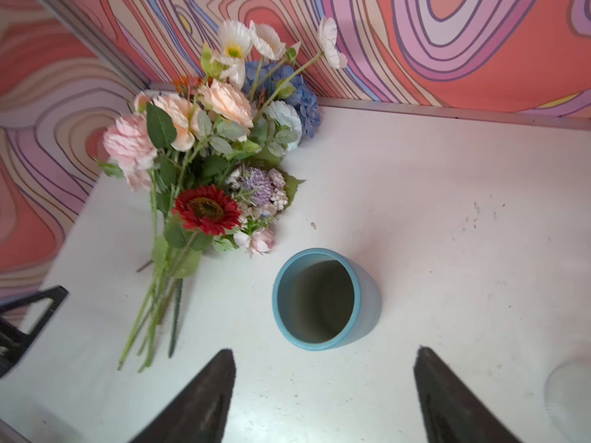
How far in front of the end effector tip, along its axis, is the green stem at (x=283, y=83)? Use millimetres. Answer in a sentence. To be level with the green stem at (x=283, y=83), the gripper must still advance 399 mm.
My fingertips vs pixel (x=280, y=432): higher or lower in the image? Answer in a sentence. In the image, the fingertips appear higher than pixel (x=280, y=432).
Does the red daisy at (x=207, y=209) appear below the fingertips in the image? No.
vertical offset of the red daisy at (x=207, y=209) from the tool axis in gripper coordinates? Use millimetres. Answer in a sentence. The up/down offset of the red daisy at (x=207, y=209) from the tool axis, in gripper coordinates, is 64 mm down.
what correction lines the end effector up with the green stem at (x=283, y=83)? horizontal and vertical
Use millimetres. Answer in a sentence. To face the green stem at (x=283, y=83) head-on, the hand should translate 62 mm left and 92 mm up.
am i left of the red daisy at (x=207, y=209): No
